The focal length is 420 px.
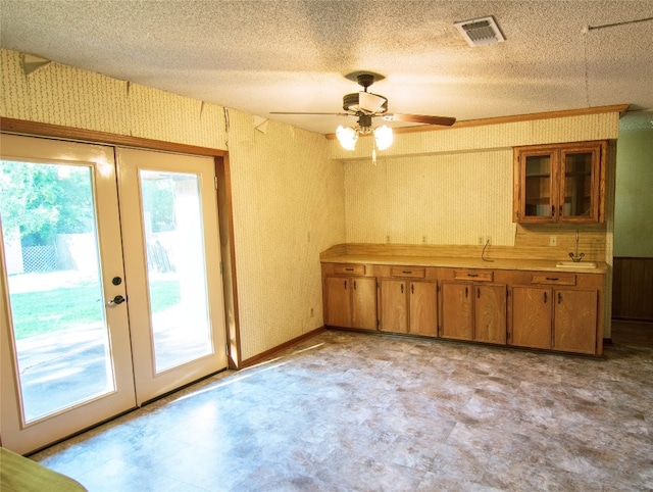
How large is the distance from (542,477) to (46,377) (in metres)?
3.14

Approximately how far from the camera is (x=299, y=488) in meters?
2.35

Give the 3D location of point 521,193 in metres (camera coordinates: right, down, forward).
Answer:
(2.12, -0.57, 4.59)

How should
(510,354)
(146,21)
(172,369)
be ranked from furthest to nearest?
(510,354) > (172,369) > (146,21)

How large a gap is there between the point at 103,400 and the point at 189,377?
0.79 metres

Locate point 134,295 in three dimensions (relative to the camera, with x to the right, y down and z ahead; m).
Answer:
(-1.51, 0.39, 3.33)

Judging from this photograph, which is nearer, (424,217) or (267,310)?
(267,310)

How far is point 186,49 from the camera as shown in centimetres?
245

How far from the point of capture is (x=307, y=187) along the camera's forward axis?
5.16 metres

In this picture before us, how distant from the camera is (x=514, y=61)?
2.77 meters

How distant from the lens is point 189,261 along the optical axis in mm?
3807

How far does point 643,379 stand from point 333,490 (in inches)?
120

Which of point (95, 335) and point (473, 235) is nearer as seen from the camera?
point (95, 335)

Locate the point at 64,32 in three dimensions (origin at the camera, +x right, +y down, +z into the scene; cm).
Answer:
(-136, -111, 220)

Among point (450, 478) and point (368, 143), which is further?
point (368, 143)

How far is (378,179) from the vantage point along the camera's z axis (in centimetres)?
571

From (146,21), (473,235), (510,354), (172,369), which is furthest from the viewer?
(473,235)

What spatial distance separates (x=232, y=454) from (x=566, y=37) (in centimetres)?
318

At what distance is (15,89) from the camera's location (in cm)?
250

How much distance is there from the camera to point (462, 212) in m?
5.24

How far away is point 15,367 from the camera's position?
262 cm

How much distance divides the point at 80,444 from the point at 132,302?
3.33 ft

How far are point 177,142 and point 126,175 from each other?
52cm
